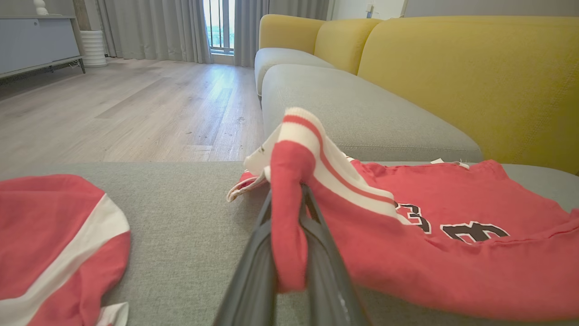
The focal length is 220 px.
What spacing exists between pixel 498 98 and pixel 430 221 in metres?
0.63

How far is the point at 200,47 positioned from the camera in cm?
308.4

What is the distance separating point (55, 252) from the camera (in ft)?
0.49

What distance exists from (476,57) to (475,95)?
0.12 m

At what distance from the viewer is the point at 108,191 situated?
0.23 metres

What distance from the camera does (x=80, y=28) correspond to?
2.22 m

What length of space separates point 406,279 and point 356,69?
161.2 cm

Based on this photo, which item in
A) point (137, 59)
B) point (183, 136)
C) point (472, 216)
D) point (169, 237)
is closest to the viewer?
point (169, 237)

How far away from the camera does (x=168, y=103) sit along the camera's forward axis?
1593mm

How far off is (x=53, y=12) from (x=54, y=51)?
67.3cm

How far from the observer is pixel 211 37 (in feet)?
10.46

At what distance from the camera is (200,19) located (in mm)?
2941

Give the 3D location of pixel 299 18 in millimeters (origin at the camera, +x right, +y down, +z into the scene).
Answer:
(108, -1523, 2393)

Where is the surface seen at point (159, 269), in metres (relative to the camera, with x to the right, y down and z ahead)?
(-0.097, 0.079, 0.159)

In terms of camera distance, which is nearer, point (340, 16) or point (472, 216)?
point (472, 216)

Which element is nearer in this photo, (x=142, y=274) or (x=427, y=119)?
(x=142, y=274)

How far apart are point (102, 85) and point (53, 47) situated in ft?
1.60

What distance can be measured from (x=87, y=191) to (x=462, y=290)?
0.30 metres

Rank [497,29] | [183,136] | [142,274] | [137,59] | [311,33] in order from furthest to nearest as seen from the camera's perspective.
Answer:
[137,59], [311,33], [183,136], [497,29], [142,274]

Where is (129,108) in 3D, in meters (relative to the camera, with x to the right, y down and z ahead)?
(-1.042, -0.354, 1.435)

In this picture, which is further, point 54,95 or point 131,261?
point 54,95

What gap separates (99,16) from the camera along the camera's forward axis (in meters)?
2.71

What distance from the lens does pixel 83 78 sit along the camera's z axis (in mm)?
1959
